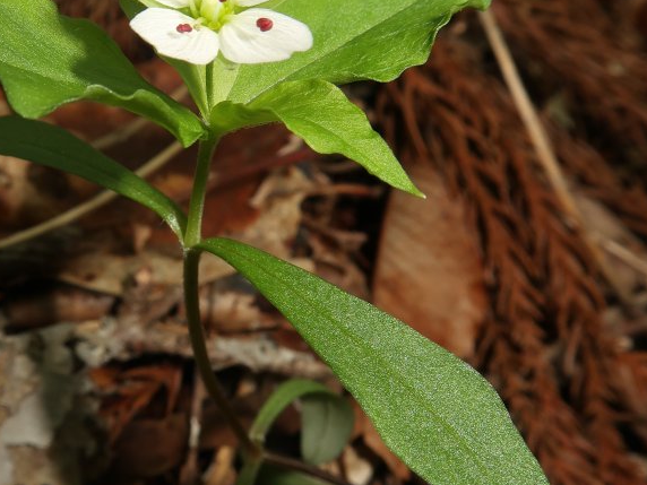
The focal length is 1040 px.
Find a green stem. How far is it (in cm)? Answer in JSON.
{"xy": [195, 299], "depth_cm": 7.9}
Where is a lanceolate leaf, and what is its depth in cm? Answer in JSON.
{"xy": [3, 39], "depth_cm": 7.4}
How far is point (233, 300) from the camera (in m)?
0.107
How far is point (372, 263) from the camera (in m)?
0.111
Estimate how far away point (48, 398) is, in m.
0.098
